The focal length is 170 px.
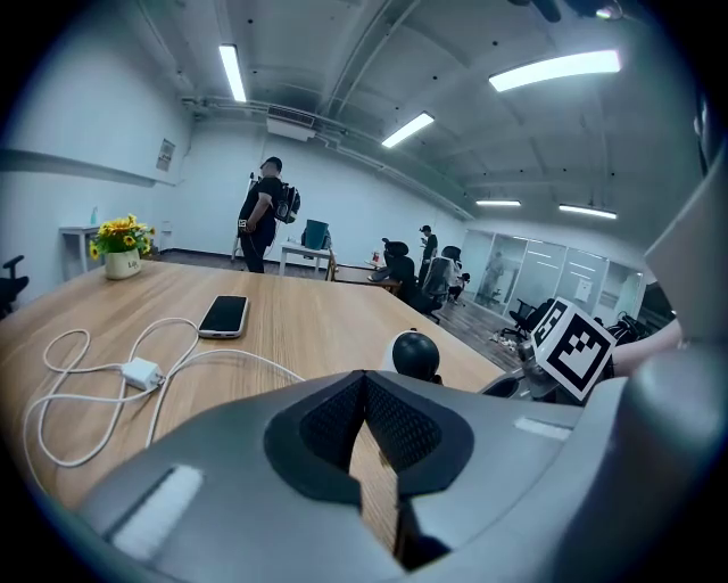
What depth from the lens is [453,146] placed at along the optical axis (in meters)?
3.018

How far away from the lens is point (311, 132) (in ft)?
8.466

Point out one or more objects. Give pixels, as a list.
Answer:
- backpack [289, 205]

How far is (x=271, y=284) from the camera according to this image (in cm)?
53.4

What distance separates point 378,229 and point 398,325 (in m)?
4.068

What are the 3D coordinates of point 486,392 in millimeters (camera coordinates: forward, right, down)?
(184, 170, 144)

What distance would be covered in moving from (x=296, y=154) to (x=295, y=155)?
0.124 ft

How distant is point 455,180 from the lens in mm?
4330

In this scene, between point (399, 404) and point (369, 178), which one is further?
point (369, 178)

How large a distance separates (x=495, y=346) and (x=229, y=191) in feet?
18.612

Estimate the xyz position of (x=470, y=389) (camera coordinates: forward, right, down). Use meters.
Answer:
(0.261, 0.200, 0.191)

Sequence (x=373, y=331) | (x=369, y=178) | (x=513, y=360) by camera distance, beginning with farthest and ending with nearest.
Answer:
(x=369, y=178), (x=513, y=360), (x=373, y=331)

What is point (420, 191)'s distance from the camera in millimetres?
4367

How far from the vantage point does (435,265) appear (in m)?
2.217

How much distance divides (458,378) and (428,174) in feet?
16.299

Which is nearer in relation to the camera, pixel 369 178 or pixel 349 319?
pixel 349 319

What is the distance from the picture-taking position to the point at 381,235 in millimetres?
4294

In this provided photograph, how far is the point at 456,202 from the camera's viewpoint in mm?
4437
